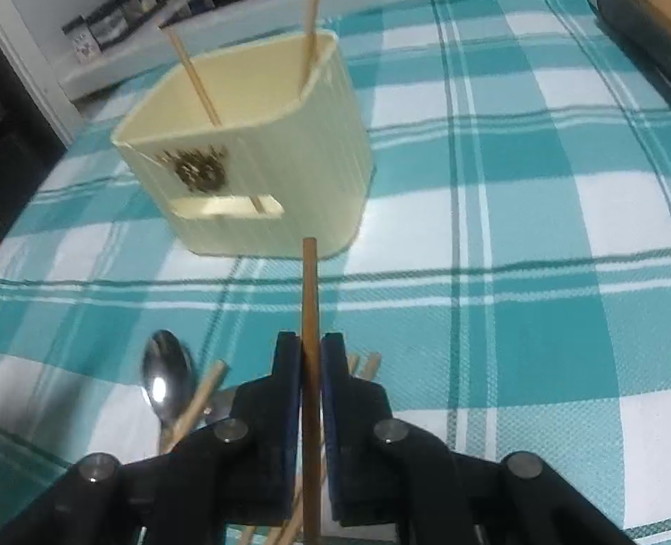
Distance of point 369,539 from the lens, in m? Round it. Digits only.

0.19

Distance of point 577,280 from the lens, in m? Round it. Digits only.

0.25

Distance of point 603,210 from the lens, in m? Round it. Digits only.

0.27

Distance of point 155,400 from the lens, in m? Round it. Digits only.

0.27

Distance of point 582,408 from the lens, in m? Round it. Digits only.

0.20

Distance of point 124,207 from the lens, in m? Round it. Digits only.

0.44

